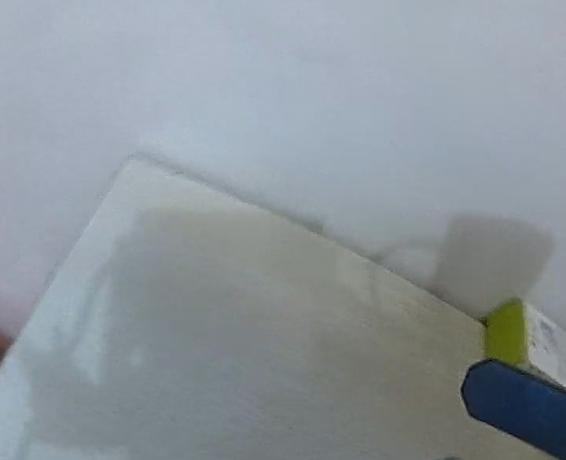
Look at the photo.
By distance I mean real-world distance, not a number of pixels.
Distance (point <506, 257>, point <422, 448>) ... 0.140 meters
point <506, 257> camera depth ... 0.310 meters
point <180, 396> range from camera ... 0.227 meters
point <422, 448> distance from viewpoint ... 0.263 meters
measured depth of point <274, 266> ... 0.303 meters
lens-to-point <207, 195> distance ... 0.318 meters
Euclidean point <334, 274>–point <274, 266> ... 0.043 meters
